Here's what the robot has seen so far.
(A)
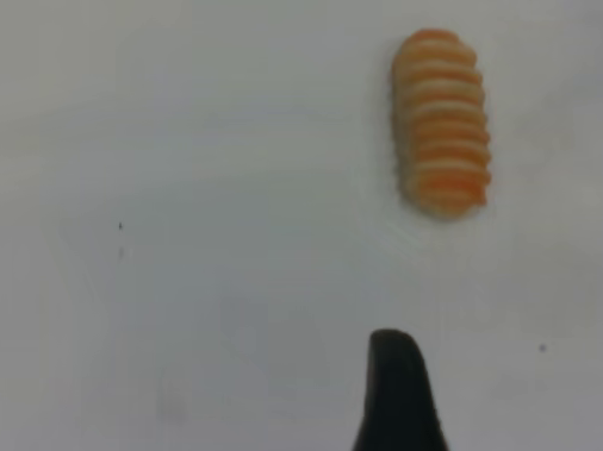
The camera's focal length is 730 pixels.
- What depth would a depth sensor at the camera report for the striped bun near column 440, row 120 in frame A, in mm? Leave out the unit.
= 507
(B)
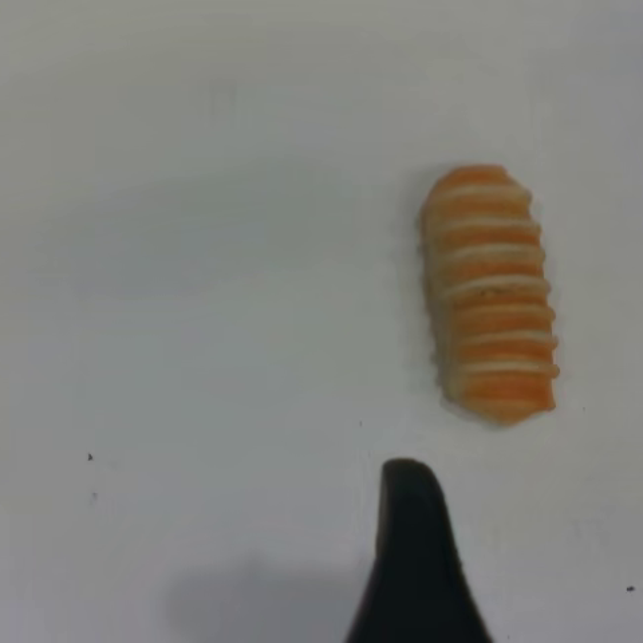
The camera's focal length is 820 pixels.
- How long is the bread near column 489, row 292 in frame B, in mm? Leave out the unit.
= 149
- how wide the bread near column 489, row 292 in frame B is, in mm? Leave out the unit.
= 67
